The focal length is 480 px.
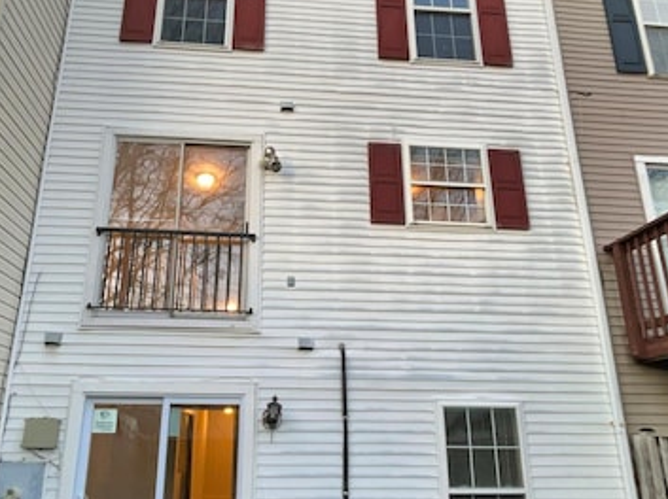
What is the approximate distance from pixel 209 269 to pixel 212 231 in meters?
0.45

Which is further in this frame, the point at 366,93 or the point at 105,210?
the point at 366,93

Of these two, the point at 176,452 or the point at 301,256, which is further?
the point at 301,256

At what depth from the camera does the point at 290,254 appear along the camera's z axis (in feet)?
17.8

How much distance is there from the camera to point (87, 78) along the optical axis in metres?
5.84

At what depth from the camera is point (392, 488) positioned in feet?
15.3

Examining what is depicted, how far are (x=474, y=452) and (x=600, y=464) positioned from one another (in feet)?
4.35

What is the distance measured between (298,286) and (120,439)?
2408mm

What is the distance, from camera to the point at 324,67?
256 inches

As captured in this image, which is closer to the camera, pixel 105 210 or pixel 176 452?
pixel 176 452

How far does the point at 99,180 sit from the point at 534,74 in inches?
228

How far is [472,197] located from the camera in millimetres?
6184

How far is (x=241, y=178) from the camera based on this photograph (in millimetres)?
5802

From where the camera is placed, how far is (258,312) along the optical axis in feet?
16.6

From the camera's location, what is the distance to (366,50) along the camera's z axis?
22.1 feet

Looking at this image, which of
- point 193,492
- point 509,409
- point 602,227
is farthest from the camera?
point 602,227

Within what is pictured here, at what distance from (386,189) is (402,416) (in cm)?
265

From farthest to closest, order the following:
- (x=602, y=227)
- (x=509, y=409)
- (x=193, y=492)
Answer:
(x=602, y=227)
(x=509, y=409)
(x=193, y=492)

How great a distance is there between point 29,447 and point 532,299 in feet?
18.2

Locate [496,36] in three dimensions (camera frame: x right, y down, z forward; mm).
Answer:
(2164, -2835, 7109)

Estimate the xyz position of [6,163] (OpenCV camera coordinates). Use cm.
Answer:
(-323, -82, 455)

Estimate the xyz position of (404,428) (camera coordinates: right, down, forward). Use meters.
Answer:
(0.70, 1.89, 4.90)

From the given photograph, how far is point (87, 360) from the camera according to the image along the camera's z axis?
4.58 meters
